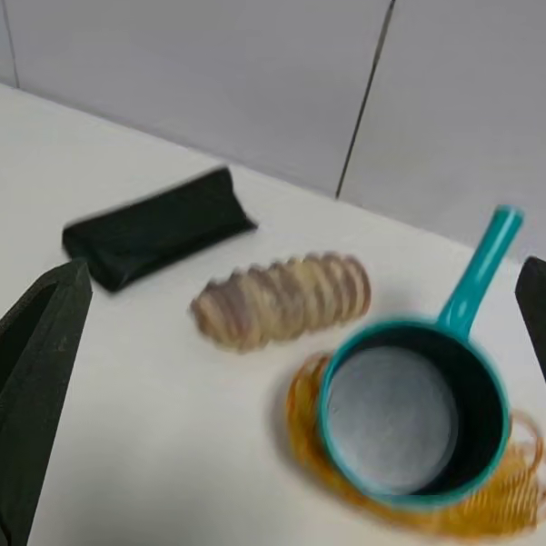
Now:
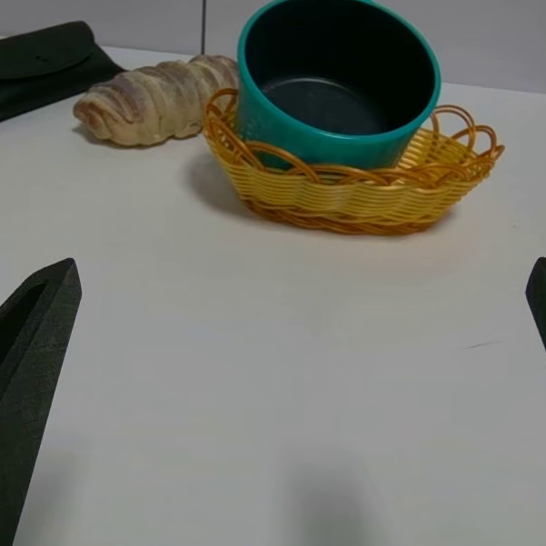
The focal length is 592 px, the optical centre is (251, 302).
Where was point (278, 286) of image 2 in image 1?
out of view
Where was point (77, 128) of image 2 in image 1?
[193, 306]
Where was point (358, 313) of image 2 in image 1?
out of view
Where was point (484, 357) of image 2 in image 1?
out of view
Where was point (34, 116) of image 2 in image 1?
[160, 280]
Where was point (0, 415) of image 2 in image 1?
on the gripper
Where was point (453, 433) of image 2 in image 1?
out of view
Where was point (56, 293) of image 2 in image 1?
on the gripper
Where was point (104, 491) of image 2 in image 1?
out of view
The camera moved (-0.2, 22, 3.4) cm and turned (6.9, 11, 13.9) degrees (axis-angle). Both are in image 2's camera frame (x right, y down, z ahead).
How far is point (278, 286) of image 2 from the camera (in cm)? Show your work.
Match in image 1: out of view, so can't triangulate
Estimated depth ≈ 31.6 cm
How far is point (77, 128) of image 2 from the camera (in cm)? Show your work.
Match in image 1: (193, 306)
Lens distortion: small
Corrected for the turn = (193, 306) rotated by (-6.9, -11, -13.9) degrees = (86, 408)
Parallax in y = 408 - 128 = 280 px
Pixels from centre = 408 - 302 = 106 px
Depth = (focal length · move down - pixels from centre · move ahead) / parallax = (592 · 22 - 106 · 3.4) / 280 = (13024 - 360.4) / 280 = 12663.6 / 280 = 45.2 cm
